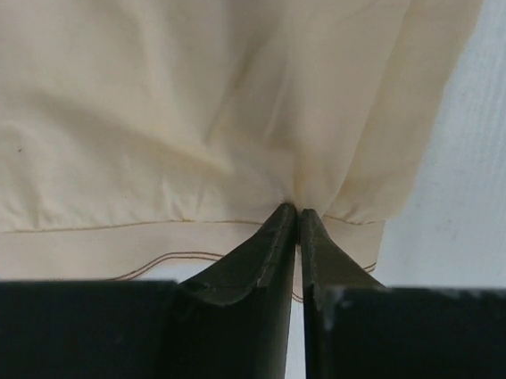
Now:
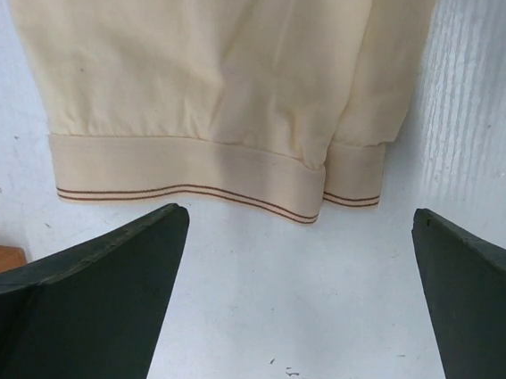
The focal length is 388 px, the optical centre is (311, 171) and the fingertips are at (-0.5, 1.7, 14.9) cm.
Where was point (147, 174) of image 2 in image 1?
[122, 261]
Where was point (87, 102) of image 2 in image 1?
[32, 191]
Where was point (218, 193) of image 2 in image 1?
[209, 256]
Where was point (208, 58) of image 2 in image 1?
[188, 133]
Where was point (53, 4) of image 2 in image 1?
out of view
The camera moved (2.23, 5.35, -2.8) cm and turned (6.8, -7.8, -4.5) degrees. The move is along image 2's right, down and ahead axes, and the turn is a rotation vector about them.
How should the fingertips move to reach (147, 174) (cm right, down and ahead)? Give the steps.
Match in image 1: (122, 261)
Lens distortion: small
With the camera's turn undone = (122, 261) rotated by (-6.8, 7.8, 4.5) degrees = (171, 292)
Shift in y = 292 - 174 = 118 px
Pixels from centre = 292 - 171 = 121 px
Depth = (focal length * move down - pixels from centre * move ahead) / shift = (388 * 5.35 - 121 * (-2.8)) / 118 = (2075.8 - (-338.8)) / 118 = 2414.6 / 118 = 20.5 cm
Right of the camera = (x - centre x) * depth / focal length = (147 - 311) * 20.5 / 388 = -8.7 cm
Down from the camera = (y - centre y) * depth / focal length = (174 - 171) * 20.5 / 388 = 0.2 cm
Offset = (right, down, depth) - fingertips = (-8.7, 0.2, 20.5) - (-0.5, 1.7, 14.9) = (-8.2, -1.5, 5.6) cm
Between the fingers? no
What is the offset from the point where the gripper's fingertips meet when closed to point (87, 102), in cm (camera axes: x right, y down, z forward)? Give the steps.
Match in image 1: (32, 191)
Lens distortion: small
With the camera's turn undone = (32, 191) rotated by (-6.8, 7.8, 4.5) degrees = (101, 216)
Shift in y = 216 - 102 = 114 px
Pixels from centre = 216 - 171 = 45 px
Depth = (focal length * move down - pixels from centre * move ahead) / shift = (388 * 5.35 - 45 * (-2.8)) / 114 = (2075.8 - (-126)) / 114 = 2201.8 / 114 = 19.3 cm
Right of the camera = (x - centre x) * depth / focal length = (87 - 311) * 19.3 / 388 = -11.1 cm
Down from the camera = (y - centre y) * depth / focal length = (102 - 171) * 19.3 / 388 = -3.4 cm
Offset = (right, down, depth) - fingertips = (-11.1, -3.4, 19.3) - (-0.5, 1.7, 14.9) = (-10.6, -5.1, 4.4) cm
Between the fingers? no
